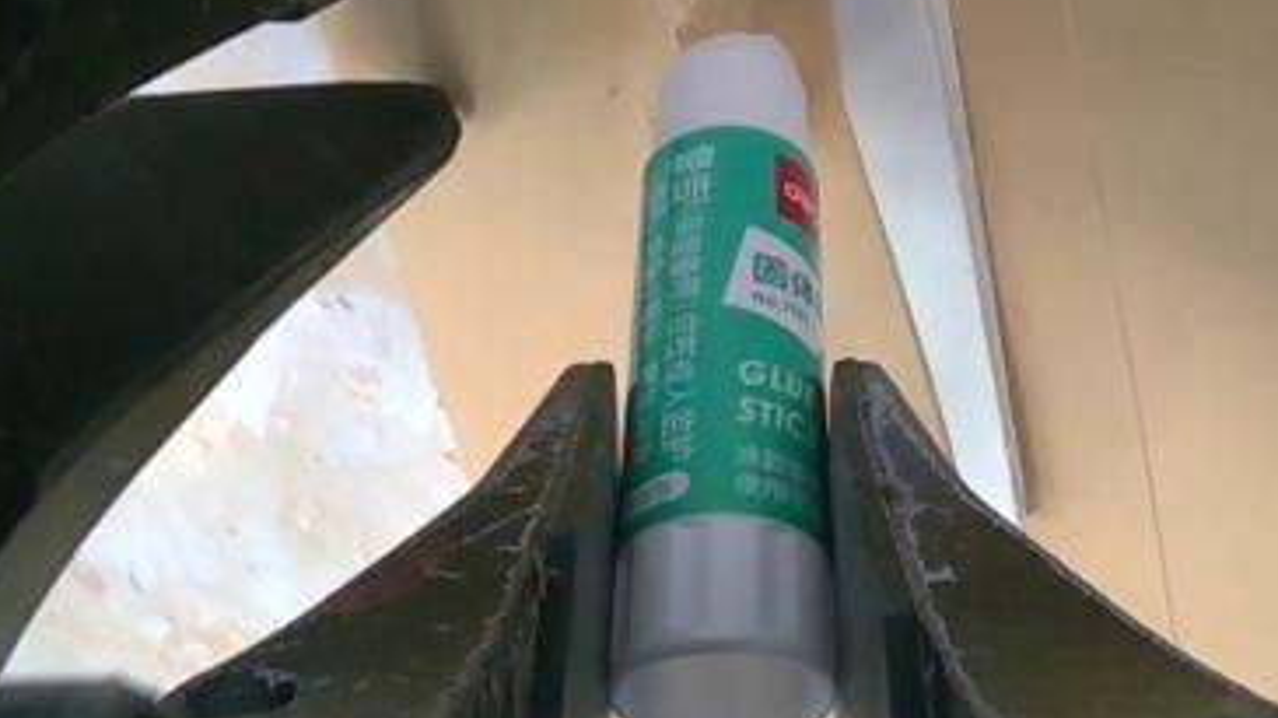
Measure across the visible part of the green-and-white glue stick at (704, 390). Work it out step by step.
True size ≈ 1.8 cm
Edges: (628, 390), (824, 390)
Size in the image = 824 − 628 = 196 px
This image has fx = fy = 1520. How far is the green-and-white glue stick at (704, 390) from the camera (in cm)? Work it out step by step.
Distance from the camera = focal length × true size / size in the image = 1520 × 1.8 / 196 = 14.0 cm
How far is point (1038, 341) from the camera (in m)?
0.181
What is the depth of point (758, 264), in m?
0.148
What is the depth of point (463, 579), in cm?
9.1
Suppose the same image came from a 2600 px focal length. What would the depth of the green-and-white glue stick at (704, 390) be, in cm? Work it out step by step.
Distance from the camera = focal length × true size / size in the image = 2600 × 1.8 / 196 = 23.9 cm
